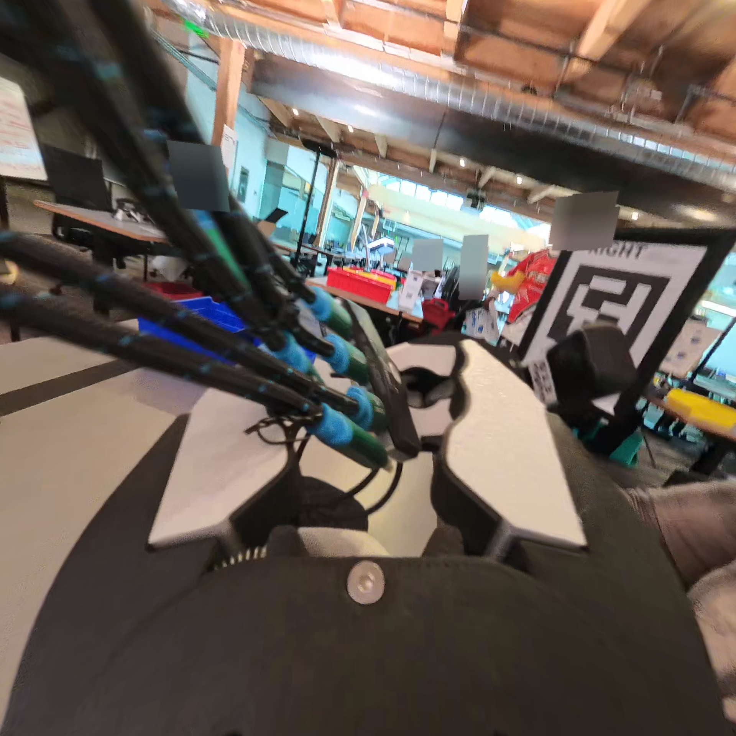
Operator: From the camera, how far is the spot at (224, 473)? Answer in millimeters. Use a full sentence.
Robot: The distance from the camera to the spot at (224, 473) is 71 mm.
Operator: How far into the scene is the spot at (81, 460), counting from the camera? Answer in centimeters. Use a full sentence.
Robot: From where the picture was taken, the spot at (81, 460) is about 36.1 cm away.
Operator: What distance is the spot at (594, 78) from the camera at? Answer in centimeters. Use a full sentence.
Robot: The distance between the lens and the spot at (594, 78) is 314.7 cm.
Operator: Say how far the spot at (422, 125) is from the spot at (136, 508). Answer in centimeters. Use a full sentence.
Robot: In the real scene, the spot at (422, 125) and the spot at (136, 508) are separated by 473.4 cm, point to point.
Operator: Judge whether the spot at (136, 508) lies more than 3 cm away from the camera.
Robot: yes
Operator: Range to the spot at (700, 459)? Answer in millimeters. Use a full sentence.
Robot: The range from the camera to the spot at (700, 459) is 2064 mm.
